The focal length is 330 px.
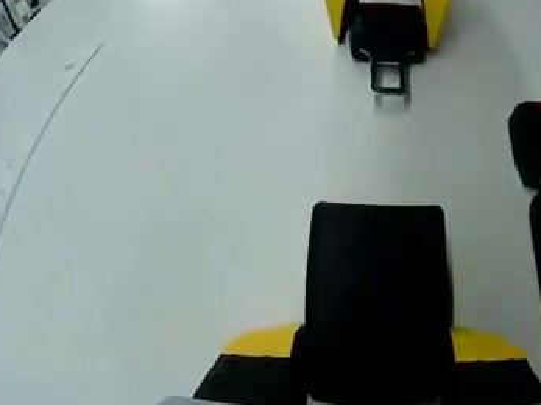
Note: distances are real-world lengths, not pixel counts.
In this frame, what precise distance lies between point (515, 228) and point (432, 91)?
101mm

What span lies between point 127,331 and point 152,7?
14.65 inches

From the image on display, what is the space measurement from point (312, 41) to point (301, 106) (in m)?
0.072

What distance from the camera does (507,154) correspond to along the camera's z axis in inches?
5.68

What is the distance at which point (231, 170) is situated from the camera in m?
0.184

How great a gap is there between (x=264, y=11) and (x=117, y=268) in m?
0.245

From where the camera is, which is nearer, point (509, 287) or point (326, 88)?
point (509, 287)

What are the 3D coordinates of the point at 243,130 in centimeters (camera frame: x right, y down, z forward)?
(-1.7, -4.3, 19.7)

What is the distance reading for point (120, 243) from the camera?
18.1cm

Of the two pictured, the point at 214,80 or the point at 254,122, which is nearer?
the point at 254,122

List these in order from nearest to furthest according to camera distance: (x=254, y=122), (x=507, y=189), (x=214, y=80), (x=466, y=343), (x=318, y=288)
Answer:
(x=466, y=343)
(x=318, y=288)
(x=507, y=189)
(x=254, y=122)
(x=214, y=80)

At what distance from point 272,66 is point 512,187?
0.177m

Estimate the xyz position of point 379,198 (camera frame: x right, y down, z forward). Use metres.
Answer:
(0.052, -0.002, 0.153)

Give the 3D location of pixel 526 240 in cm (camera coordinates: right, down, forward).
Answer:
(11.8, 2.1, 12.1)

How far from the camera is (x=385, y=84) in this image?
0.187 metres

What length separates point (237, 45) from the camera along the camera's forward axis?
24.8cm

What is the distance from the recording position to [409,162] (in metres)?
0.158

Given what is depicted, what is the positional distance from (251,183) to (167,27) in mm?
236

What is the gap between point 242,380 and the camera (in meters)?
0.080

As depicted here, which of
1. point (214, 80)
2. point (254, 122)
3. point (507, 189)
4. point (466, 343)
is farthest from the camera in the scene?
point (214, 80)

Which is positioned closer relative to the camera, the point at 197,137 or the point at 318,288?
the point at 318,288

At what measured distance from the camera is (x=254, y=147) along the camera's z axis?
188 millimetres

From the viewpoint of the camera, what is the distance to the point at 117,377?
5.63 inches
